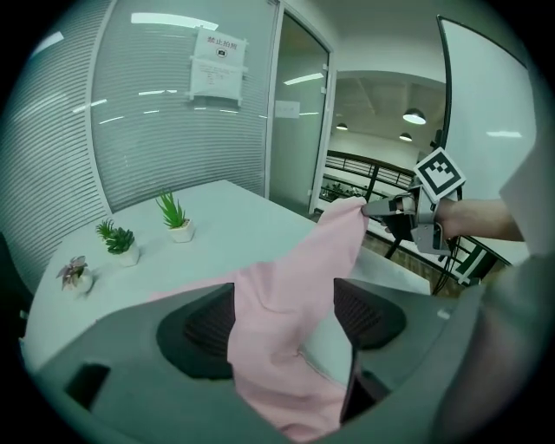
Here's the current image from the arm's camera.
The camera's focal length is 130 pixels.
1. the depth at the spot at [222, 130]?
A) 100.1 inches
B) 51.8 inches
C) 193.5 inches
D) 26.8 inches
D
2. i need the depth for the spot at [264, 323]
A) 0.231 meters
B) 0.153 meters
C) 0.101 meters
B
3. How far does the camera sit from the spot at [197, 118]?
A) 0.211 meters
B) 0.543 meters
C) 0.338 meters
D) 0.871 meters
B
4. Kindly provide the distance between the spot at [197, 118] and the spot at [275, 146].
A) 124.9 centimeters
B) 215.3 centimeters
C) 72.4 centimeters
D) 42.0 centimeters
C
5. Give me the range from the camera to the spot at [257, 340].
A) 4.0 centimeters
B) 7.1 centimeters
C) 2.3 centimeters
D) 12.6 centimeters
D
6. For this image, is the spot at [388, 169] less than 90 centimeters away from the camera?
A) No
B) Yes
A
